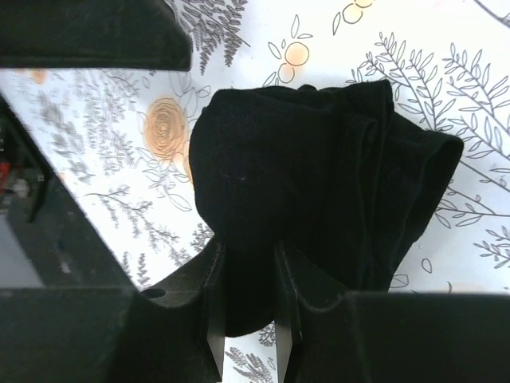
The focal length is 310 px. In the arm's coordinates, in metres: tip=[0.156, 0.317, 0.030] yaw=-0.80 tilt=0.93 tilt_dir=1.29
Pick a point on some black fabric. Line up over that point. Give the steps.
Black fabric: pixel (324, 171)
Where the gripper would land: (275, 227)
Error right in the image ≈ 0.041 m
Error up in the image ≈ 0.031 m
Image right, in the arm's axes = (cos(yaw), sin(yaw)) = (cos(-0.80), sin(-0.80)) = (0.697, -0.717)
Image up, in the arm's axes = (-sin(yaw), cos(yaw)) = (0.717, 0.697)
Move = error right × image right + error up × image up = 0.041 × (0.697, -0.717) + 0.031 × (0.717, 0.697) = (0.051, -0.008) m
Target = tip + move = (0.156, 0.317) + (0.051, -0.008) = (0.207, 0.309) m
Length of the move = √(0.051² + (-0.008)²) = 0.052 m
Lined up to begin with (within 0.02 m)? 0.052 ≥ 0.02, so no
